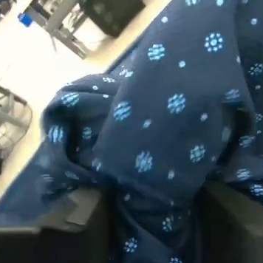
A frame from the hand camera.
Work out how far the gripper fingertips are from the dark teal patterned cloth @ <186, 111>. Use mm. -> Around 40 mm to the dark teal patterned cloth @ <186, 111>.
